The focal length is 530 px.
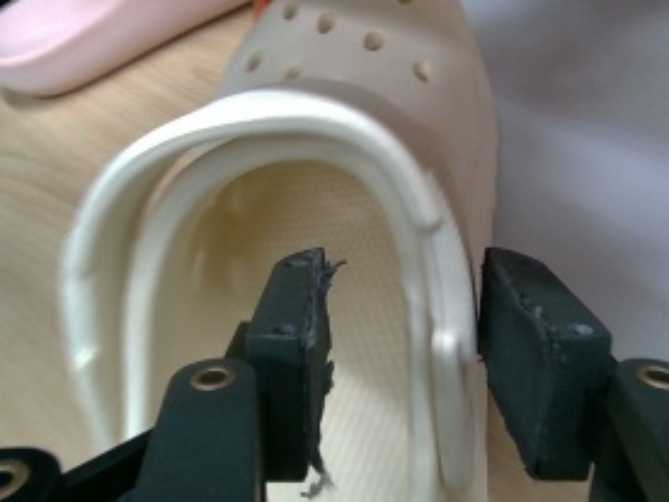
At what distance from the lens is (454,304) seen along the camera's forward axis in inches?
3.44

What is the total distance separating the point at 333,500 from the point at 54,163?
9.49 inches

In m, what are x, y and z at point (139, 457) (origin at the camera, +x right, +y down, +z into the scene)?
(-0.025, 0.026, 0.068)

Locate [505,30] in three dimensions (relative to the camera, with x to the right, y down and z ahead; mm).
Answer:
(83, -107, 252)

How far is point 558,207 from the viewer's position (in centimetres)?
19.4

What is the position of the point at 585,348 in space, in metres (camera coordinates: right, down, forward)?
(0.034, 0.013, 0.070)

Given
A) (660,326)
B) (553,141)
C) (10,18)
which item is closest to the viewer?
(660,326)

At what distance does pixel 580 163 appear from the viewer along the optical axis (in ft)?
0.661

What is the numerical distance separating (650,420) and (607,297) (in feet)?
0.406

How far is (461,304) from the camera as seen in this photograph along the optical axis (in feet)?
0.288

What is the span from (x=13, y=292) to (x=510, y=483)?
0.235 meters

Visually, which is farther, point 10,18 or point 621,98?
point 10,18

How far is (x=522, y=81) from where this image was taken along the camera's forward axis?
232 mm

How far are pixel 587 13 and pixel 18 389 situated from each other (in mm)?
304

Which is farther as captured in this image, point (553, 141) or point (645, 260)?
point (553, 141)

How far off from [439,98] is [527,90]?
10.5 centimetres

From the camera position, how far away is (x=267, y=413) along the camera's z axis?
7.4cm

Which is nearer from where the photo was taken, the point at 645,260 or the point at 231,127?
the point at 231,127

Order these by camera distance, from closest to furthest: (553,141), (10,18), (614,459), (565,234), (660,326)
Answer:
(614,459) → (660,326) → (565,234) → (553,141) → (10,18)

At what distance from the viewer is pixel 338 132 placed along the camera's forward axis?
87 mm

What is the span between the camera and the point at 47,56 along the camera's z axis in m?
0.316

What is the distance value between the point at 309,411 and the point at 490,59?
0.717 feet

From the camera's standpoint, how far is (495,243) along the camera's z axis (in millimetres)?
194
